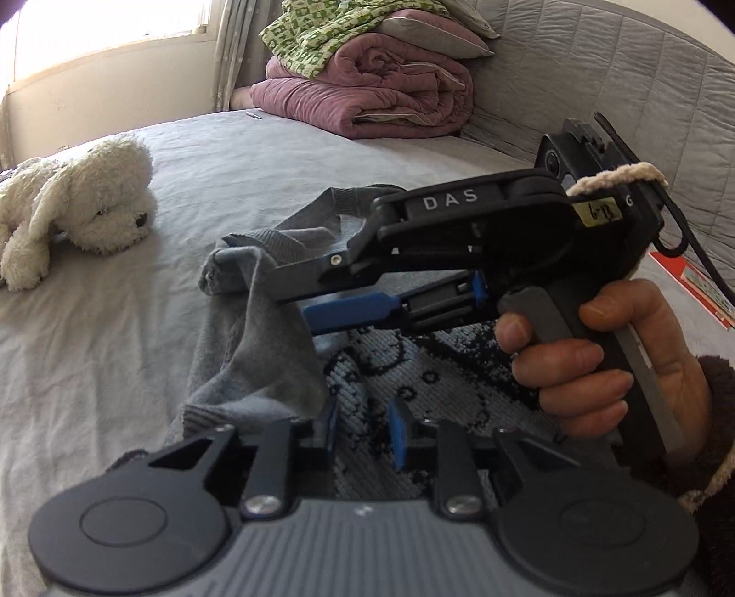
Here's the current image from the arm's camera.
[request] Check if the spot at pixel <314, 124> is closer to camera than the spot at pixel <305, 526>. Answer in JSON.
[reply] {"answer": false}
[request] What is the depth value of the spot at pixel <399, 160> (cm)? Answer in JSON.
[reply] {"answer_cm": 61.4}
[request] What is the distance between the spot at pixel <305, 526> and the spot at pixel <399, 160>, measured point to point (cm)? Answer in JSON.
[reply] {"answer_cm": 66.8}
[request] What's the camera's distance to the spot at pixel <244, 106> (cm)? Answer in JSON.
[reply] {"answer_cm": 153.2}
[request] Which is closer: the spot at pixel <349, 265>, the spot at pixel <82, 301>? Answer in JSON.
[reply] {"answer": "spot at pixel <349, 265>"}
[request] Distance of the spot at pixel <492, 267> relative to the spot at pixel <349, 265> (cm)? Answer in JSON.
[reply] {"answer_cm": 6.6}
[request] how far away is the spot at pixel <492, 267> from the camera in this shot
[cm] Answer in JSON.
[reply] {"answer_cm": 15.1}
[request] how far between the spot at pixel <82, 301> and the spot at pixel <314, 124>
[cm] Answer in JSON.
[reply] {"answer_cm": 78.5}
